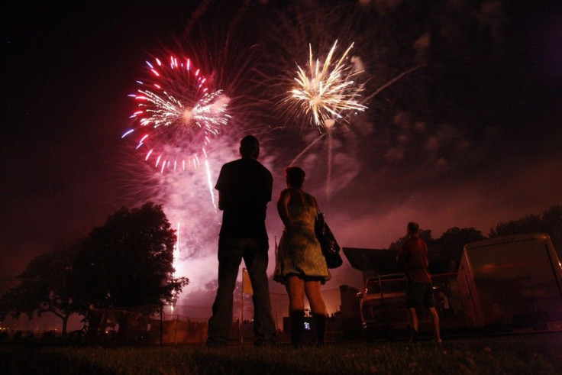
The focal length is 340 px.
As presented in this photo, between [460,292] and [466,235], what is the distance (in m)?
53.8

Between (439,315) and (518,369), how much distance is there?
1104cm

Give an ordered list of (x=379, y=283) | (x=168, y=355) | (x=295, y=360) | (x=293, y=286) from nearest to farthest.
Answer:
(x=295, y=360) → (x=168, y=355) → (x=293, y=286) → (x=379, y=283)

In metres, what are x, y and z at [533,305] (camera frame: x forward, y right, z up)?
(9.32, 6.93, -3.23)

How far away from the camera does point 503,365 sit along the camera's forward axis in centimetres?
206

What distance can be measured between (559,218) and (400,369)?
7345 cm

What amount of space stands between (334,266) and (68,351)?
3520 mm

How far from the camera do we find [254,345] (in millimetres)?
4207

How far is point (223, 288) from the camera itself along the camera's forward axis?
12.8ft

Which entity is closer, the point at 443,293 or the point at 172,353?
the point at 172,353

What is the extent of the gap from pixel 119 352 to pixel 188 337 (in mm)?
15396

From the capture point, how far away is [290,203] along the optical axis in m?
4.70

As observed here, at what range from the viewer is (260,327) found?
13.5 ft

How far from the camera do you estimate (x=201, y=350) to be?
3770mm

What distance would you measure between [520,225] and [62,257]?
73.2 meters

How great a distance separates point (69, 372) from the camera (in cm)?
223

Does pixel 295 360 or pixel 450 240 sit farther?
pixel 450 240

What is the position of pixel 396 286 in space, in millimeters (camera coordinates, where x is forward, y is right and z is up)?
(12047, 4103, -3494)

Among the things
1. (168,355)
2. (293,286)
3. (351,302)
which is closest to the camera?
(168,355)

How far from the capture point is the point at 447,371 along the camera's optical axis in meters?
2.00

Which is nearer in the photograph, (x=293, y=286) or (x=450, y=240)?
(x=293, y=286)

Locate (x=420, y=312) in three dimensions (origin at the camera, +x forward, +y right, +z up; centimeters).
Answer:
(1094, 449, -403)

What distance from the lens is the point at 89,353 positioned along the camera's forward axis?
12.4ft
